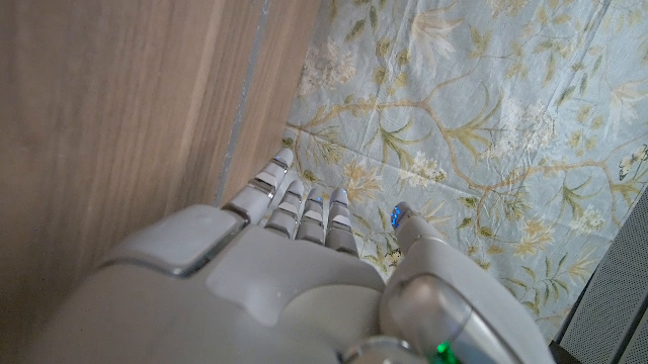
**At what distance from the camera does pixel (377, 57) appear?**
Around 45.5 cm.

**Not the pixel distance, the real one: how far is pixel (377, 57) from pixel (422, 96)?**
Around 11.9 cm.

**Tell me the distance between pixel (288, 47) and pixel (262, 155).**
Around 16.0 cm.

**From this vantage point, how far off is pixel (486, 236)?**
Around 53.5 cm.

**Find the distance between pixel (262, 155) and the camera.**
Around 38.2 cm.

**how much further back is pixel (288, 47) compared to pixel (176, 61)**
Around 20.5 cm.

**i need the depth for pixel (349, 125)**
Around 48.8 cm.

